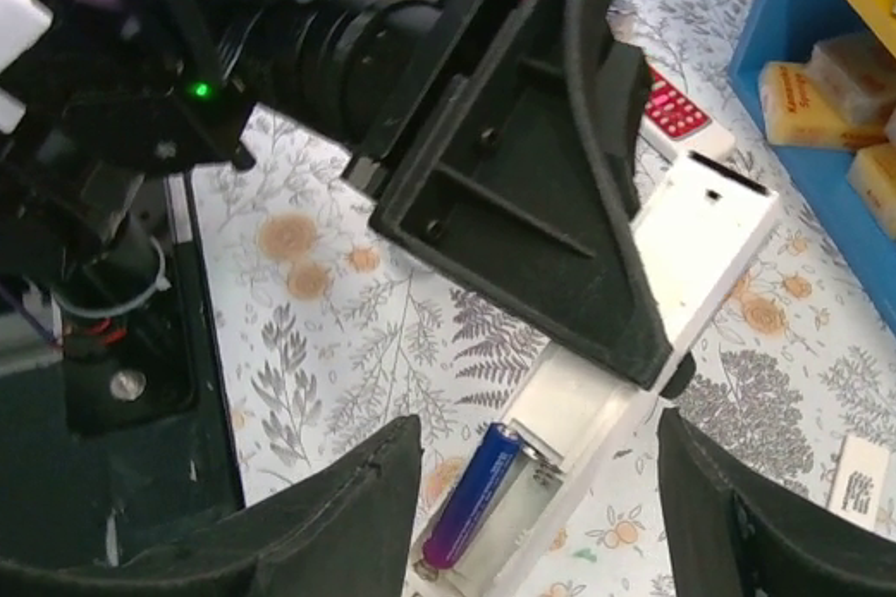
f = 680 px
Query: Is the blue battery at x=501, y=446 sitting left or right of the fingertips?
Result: Left
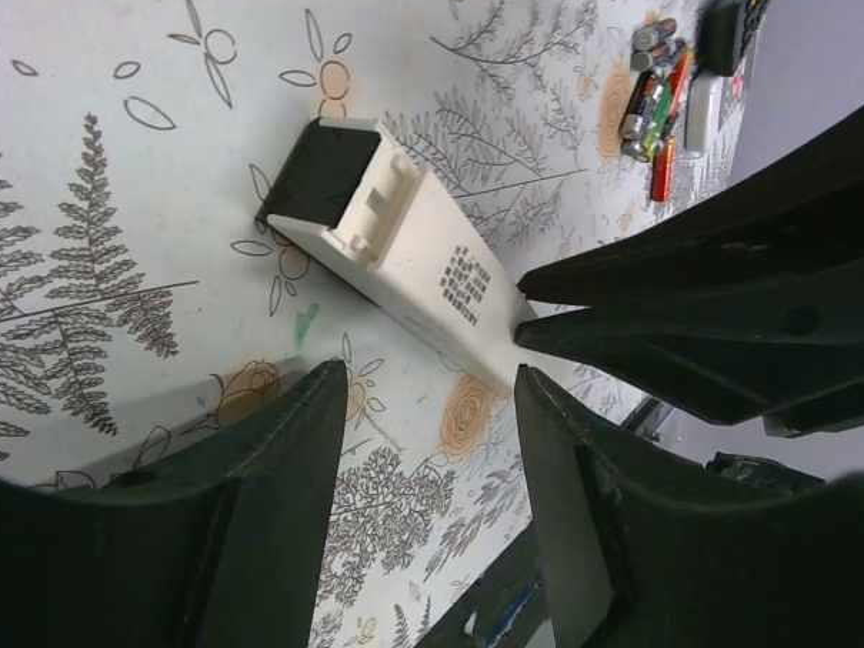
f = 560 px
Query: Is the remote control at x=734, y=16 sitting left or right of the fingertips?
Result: Right
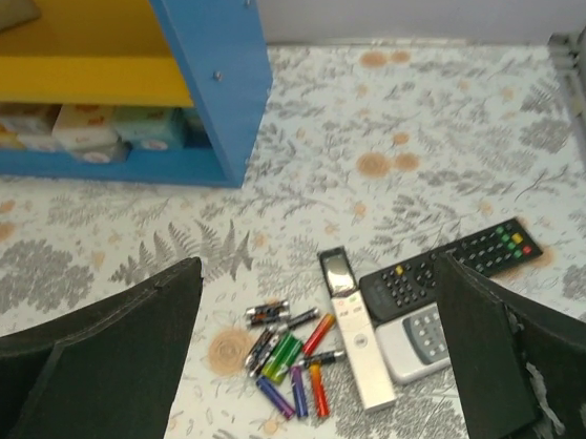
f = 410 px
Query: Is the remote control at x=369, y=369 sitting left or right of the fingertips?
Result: Right
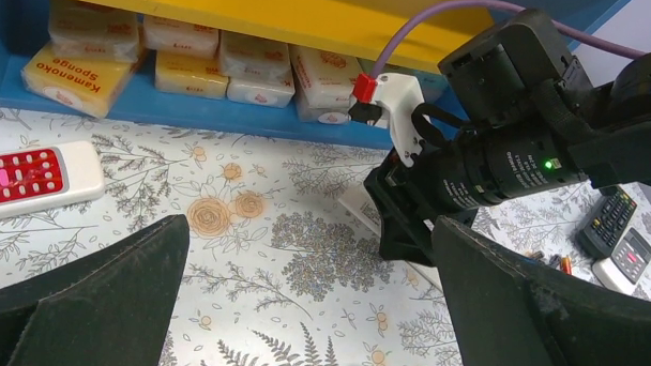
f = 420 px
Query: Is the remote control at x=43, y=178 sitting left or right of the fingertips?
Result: Left
